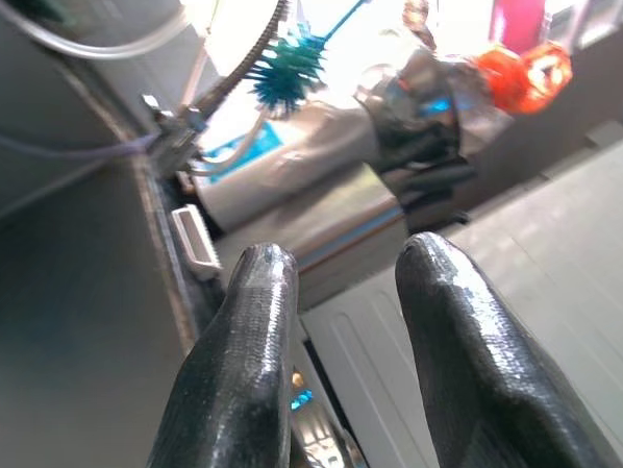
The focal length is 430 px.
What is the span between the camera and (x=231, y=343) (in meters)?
0.063

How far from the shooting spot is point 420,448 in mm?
616

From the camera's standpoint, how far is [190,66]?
464 millimetres

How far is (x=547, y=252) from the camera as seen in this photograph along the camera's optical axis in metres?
0.723

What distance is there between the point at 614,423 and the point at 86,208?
745mm

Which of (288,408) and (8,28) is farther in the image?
(8,28)

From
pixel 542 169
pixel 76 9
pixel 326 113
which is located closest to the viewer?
pixel 76 9

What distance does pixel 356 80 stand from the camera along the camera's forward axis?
1.768ft

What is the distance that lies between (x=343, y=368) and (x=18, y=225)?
510 mm

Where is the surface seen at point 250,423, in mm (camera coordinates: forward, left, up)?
(55, 8, -26)

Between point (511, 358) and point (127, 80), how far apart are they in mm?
524

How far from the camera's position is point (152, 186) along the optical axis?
0.451m

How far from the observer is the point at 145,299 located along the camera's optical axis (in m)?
0.366

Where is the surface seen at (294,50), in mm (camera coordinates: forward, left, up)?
(365, 15, 162)

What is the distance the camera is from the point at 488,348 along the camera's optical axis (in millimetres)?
60

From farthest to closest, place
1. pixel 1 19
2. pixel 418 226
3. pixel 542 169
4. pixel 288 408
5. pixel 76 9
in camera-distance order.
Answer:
pixel 542 169
pixel 418 226
pixel 76 9
pixel 1 19
pixel 288 408

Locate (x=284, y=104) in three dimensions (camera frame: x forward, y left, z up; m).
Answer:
(0.380, 0.025, 0.119)

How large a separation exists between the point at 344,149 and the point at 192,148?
0.725 ft

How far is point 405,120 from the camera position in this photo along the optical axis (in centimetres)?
52.3

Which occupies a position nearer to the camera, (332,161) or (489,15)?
(332,161)

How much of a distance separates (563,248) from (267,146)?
557 mm

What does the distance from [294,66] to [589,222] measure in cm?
64.4

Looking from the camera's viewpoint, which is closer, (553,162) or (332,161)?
(332,161)
